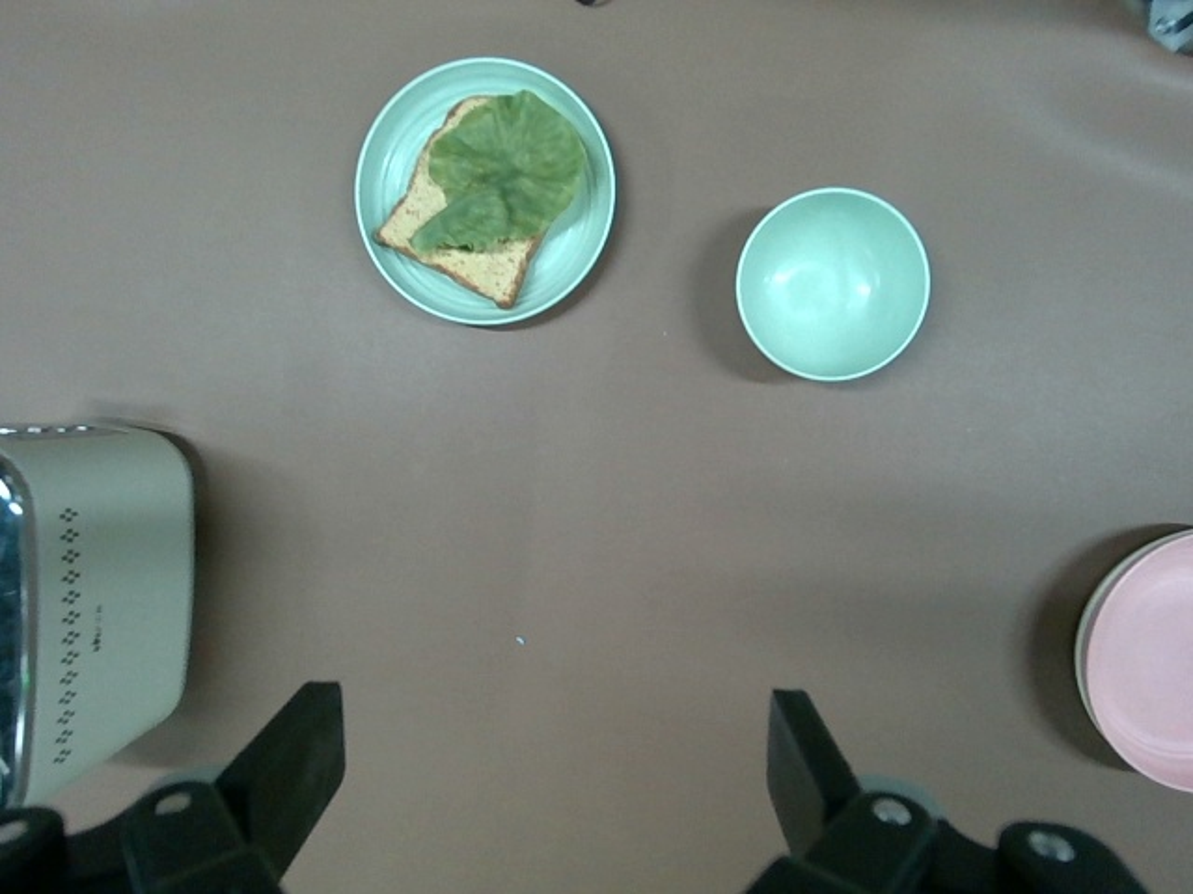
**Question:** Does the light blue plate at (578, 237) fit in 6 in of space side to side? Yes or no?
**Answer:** no

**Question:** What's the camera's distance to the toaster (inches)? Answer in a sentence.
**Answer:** The distance between the lens and the toaster is 18.8 in.

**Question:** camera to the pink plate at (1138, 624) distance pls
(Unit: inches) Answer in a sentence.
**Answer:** The camera is separated from the pink plate at (1138, 624) by 21.4 in.

